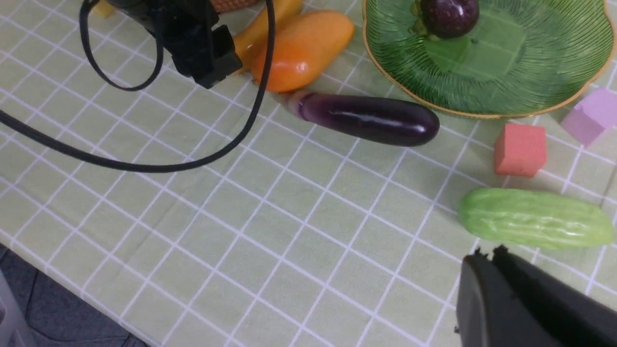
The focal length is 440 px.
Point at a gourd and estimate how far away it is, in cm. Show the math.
Position in the image: (535, 218)
Endpoints: (533, 247), (540, 191)
Apparent size = sqrt((540 - 533)**2 + (247 - 191)**2) = 56 px
True size ~ 4.6 cm
Distance = focal length * true size / apparent size = 440 * 4.6 / 56 = 36.1 cm
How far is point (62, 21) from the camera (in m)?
0.56
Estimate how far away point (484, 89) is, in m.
0.46
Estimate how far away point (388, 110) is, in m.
0.41
